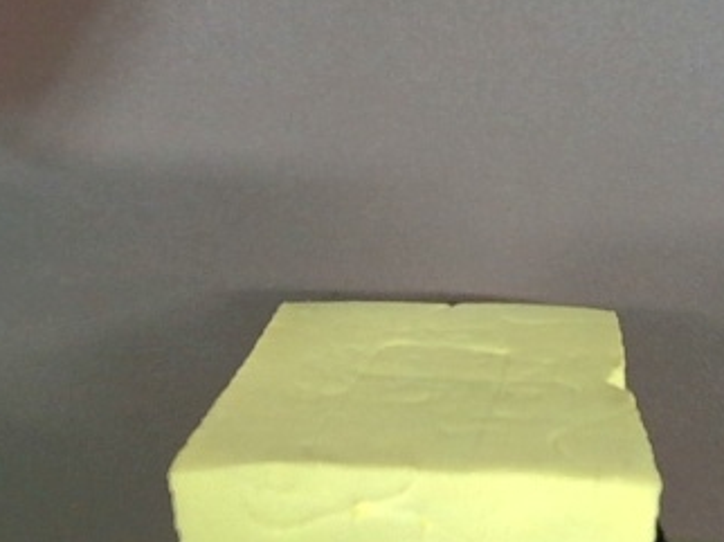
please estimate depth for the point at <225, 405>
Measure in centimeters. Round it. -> about 13 centimeters
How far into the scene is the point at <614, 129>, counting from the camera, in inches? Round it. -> about 7 inches
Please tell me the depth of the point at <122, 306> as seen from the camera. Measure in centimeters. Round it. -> about 21 centimeters
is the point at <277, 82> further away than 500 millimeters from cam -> nope
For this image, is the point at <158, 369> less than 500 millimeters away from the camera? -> yep
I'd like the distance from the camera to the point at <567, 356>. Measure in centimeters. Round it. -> about 14 centimeters
